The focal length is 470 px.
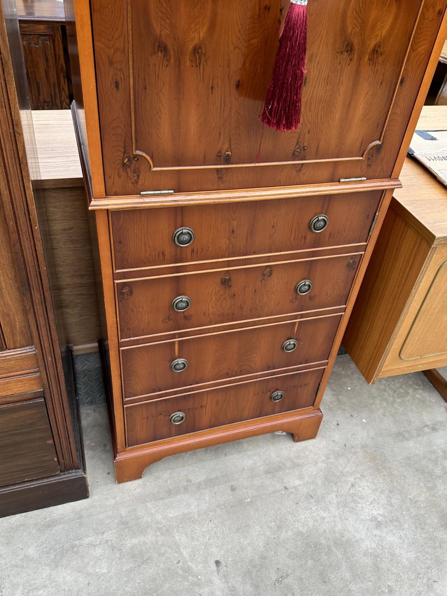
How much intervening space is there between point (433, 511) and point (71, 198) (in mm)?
1647

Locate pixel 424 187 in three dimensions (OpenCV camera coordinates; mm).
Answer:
(665, -366, 1534)

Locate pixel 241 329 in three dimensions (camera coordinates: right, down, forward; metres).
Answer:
(0.05, 0.09, 1.39)

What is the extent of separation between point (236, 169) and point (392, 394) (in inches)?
56.7

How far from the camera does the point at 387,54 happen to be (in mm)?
983

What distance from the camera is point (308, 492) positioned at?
5.54ft

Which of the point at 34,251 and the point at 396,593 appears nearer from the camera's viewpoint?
the point at 34,251

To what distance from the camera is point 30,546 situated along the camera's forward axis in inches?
58.3

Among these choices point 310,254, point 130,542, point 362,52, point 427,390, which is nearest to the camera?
point 362,52

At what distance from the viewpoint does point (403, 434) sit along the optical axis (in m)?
1.92

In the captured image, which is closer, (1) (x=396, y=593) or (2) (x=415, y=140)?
(1) (x=396, y=593)

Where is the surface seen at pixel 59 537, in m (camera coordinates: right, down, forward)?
(-0.51, 0.75, 1.51)

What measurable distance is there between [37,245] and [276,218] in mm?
566

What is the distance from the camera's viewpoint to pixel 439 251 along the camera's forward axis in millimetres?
1362

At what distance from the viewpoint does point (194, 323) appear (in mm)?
1315

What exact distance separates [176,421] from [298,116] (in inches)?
41.0

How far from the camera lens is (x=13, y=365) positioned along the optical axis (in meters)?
1.25

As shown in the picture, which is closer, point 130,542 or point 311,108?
point 311,108

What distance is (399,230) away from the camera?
148 centimetres

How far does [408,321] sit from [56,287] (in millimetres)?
1176

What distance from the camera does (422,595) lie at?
1.45m

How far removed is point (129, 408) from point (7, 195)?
744 mm

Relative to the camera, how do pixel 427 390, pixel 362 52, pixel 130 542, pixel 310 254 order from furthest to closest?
pixel 427 390
pixel 130 542
pixel 310 254
pixel 362 52
